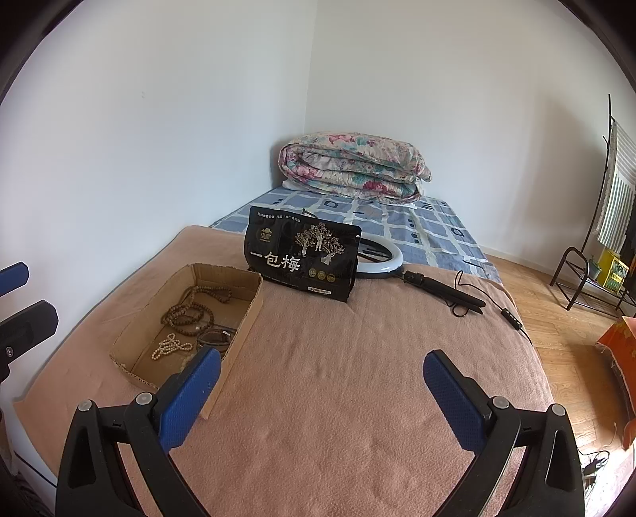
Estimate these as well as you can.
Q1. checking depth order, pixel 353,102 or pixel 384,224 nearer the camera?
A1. pixel 384,224

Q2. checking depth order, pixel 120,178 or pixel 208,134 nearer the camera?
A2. pixel 120,178

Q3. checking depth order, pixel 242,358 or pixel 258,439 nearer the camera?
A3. pixel 258,439

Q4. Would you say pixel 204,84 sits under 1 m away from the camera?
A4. yes

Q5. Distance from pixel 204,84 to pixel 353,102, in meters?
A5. about 1.090 m

